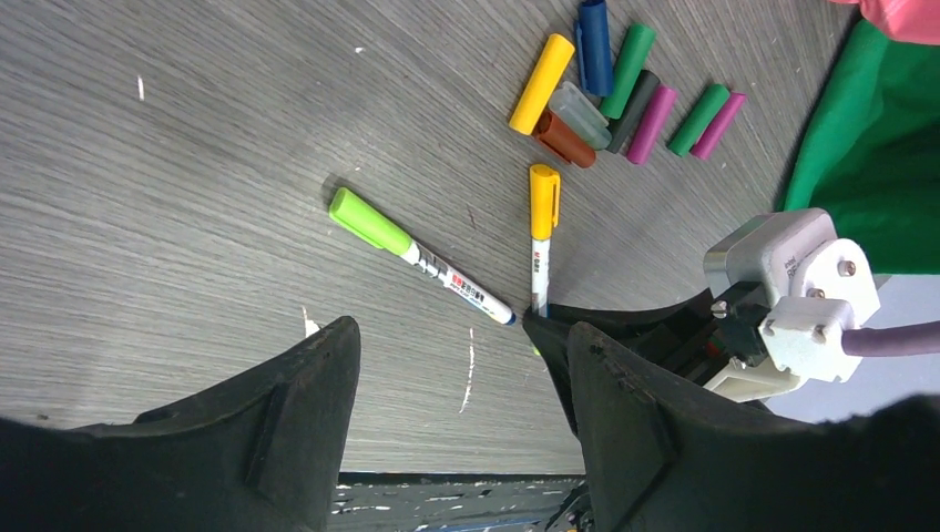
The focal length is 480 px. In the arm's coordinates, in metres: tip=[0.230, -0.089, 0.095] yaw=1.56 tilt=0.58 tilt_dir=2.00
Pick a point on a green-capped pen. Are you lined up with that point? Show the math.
Green-capped pen: at (354, 213)
Spot straight below the gripper: (374, 220)
Offset right in the picture ~ -0.009 m
Offset up in the picture ~ 0.007 m
Picture right, in the arm's axes = (cos(yaw), sin(yaw)) = (cos(1.56), sin(1.56)) = (0.011, 1.000)
Picture up, in the arm's axes = (-sin(yaw), cos(yaw)) = (-1.000, 0.011)
Move = offset right * picture right + offset up * picture up = -0.009 * (0.011, 1.000) + 0.007 * (-1.000, 0.011) = (-0.007, -0.009) m
Target = tip + move = (0.230, -0.089) + (-0.007, -0.009) = (0.223, -0.098) m
Distance to move = sqrt((-0.007)**2 + (-0.009)**2) = 0.011 m
Lined up (within 0.02 m)? 0.011 < 0.02, so yes
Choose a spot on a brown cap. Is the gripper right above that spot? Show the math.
Brown cap: at (553, 133)
Spot straight below the gripper: (374, 220)
Offset right in the picture ~ 0.088 m
Offset up in the picture ~ 0.023 m
Picture right, in the arm's axes = (cos(yaw), sin(yaw)) = (cos(1.56), sin(1.56)) = (0.011, 1.000)
Picture up, in the arm's axes = (-sin(yaw), cos(yaw)) = (-1.000, 0.011)
Move = offset right * picture right + offset up * picture up = 0.088 * (0.011, 1.000) + 0.023 * (-1.000, 0.011) = (-0.022, 0.088) m
Target = tip + move = (0.230, -0.089) + (-0.022, 0.088) = (0.208, -0.001) m
Distance to move = sqrt((-0.022)**2 + 0.088**2) = 0.091 m
Lined up (within 0.02 m)? 0.091 >= 0.02, so no
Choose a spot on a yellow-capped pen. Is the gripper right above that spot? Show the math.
Yellow-capped pen: at (543, 174)
Spot straight below the gripper: (374, 220)
Offset right in the picture ~ 0.085 m
Offset up in the picture ~ 0.003 m
Picture right, in the arm's axes = (cos(yaw), sin(yaw)) = (cos(1.56), sin(1.56)) = (0.011, 1.000)
Picture up, in the arm's axes = (-sin(yaw), cos(yaw)) = (-1.000, 0.011)
Move = offset right * picture right + offset up * picture up = 0.085 * (0.011, 1.000) + 0.003 * (-1.000, 0.011) = (-0.002, 0.085) m
Target = tip + move = (0.230, -0.089) + (-0.002, 0.085) = (0.228, -0.004) m
Distance to move = sqrt((-0.002)**2 + 0.085**2) = 0.085 m
Lined up (within 0.02 m)? 0.085 >= 0.02, so no
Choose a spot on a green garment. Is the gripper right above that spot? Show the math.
Green garment: at (866, 174)
Spot straight below the gripper: (374, 220)
Offset right in the picture ~ 0.417 m
Offset up in the picture ~ -0.068 m (as if seen from straight overhead; perspective puts the point's pixel above the landing spot)
Picture right, in the arm's axes = (cos(yaw), sin(yaw)) = (cos(1.56), sin(1.56)) = (0.011, 1.000)
Picture up, in the arm's axes = (-sin(yaw), cos(yaw)) = (-1.000, 0.011)
Move = offset right * picture right + offset up * picture up = 0.417 * (0.011, 1.000) + (-0.068) * (-1.000, 0.011) = (0.073, 0.416) m
Target = tip + move = (0.230, -0.089) + (0.073, 0.416) = (0.303, 0.327) m
Distance to move = sqrt(0.073**2 + 0.416**2) = 0.422 m
Lined up (within 0.02 m)? 0.422 >= 0.02, so no
